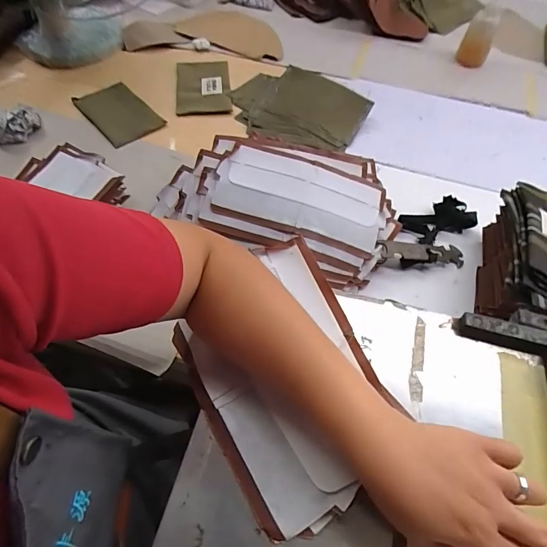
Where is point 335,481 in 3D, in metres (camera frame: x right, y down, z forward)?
(0.046, 0.155, 0.283)

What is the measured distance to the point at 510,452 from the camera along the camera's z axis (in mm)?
257

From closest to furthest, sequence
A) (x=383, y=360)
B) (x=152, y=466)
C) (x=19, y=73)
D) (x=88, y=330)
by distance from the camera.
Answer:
(x=88, y=330) → (x=383, y=360) → (x=152, y=466) → (x=19, y=73)

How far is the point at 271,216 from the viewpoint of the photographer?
0.520m

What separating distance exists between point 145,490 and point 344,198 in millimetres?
442

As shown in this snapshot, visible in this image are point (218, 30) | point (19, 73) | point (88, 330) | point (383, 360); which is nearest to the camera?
point (88, 330)

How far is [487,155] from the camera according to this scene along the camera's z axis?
2.269ft

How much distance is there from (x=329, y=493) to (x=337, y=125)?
63.1 centimetres

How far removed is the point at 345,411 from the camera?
263 millimetres

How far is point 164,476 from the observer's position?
1.384 ft

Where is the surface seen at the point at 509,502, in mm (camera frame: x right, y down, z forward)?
(150, 146, 241)

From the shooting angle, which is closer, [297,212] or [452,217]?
[297,212]

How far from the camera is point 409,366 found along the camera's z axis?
0.338 metres

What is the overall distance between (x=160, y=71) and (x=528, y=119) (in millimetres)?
783

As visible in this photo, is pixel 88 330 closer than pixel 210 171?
Yes

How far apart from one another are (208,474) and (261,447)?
44 mm

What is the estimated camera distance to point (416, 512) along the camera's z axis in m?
0.239

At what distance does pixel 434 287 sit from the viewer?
541mm

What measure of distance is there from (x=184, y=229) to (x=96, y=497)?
20.3cm

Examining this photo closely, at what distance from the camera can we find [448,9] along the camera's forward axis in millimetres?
959

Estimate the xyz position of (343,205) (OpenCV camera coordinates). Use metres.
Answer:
(0.100, -0.098, 0.541)

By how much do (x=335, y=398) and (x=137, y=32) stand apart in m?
0.985
